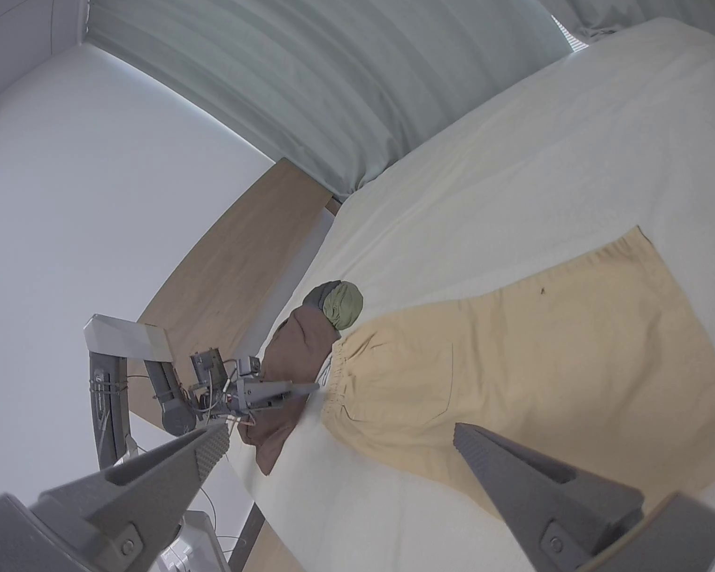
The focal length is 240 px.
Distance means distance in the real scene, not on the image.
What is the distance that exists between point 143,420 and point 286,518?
76.3 cm

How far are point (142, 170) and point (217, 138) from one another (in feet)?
1.61

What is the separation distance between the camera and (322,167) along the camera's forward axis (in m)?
1.38

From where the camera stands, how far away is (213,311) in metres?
0.90

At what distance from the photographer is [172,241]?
914 millimetres

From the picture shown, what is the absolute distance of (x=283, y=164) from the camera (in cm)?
134.4

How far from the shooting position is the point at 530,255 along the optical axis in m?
0.30

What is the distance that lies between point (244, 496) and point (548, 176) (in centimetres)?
150.1

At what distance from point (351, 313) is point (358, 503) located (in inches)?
14.93

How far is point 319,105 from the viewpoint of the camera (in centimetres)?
108.2

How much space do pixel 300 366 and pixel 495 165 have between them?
0.64 m

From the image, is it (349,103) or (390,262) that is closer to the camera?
(390,262)

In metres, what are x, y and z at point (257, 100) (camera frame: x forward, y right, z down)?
(1.090, -0.522, -1.027)

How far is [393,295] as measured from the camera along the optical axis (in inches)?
19.61

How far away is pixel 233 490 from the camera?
2.598ft

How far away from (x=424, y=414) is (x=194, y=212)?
126.1 cm

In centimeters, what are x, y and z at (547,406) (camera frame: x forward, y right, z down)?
(18.1, 18.3, 10.9)

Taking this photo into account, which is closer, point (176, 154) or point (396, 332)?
point (396, 332)

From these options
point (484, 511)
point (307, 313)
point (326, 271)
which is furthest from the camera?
point (326, 271)

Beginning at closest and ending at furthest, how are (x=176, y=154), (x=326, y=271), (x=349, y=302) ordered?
(x=349, y=302)
(x=326, y=271)
(x=176, y=154)

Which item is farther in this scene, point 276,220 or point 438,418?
point 276,220

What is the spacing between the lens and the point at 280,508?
0.32 metres

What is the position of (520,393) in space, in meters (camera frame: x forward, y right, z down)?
(0.210, 0.170, 0.106)
